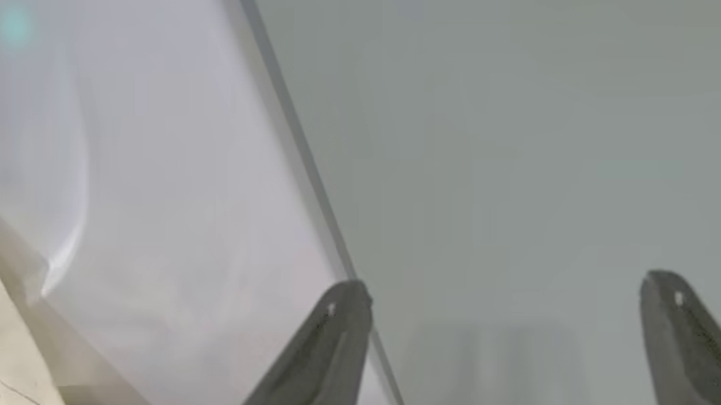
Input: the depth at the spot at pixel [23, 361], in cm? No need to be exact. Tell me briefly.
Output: Along the camera's viewing axis, the spot at pixel [23, 361] is 40 centimeters out.
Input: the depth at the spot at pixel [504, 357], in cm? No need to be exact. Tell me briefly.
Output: Along the camera's viewing axis, the spot at pixel [504, 357] is 35 centimeters out.
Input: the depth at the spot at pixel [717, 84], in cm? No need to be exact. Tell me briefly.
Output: Along the camera's viewing axis, the spot at pixel [717, 84] is 21 centimeters out.
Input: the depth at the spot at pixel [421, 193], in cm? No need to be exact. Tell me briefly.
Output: Along the camera's viewing axis, the spot at pixel [421, 193] is 28 centimeters out.
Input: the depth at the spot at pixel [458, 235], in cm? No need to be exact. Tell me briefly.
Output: Along the camera's viewing axis, the spot at pixel [458, 235] is 29 centimeters out.
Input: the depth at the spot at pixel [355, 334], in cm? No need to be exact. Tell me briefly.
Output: Along the camera's viewing axis, the spot at pixel [355, 334] is 9 centimeters out.
